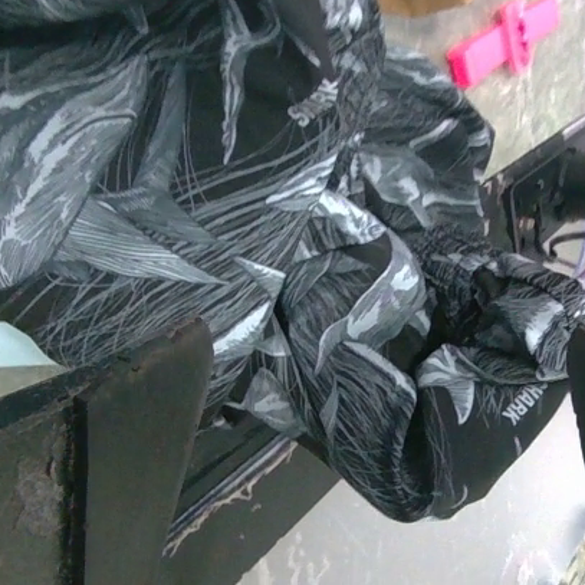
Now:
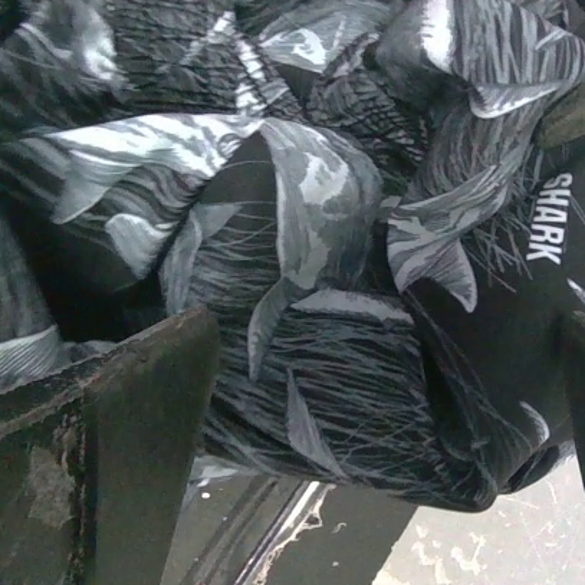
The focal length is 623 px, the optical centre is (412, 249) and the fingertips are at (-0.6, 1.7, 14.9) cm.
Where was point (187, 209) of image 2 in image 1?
[331, 250]
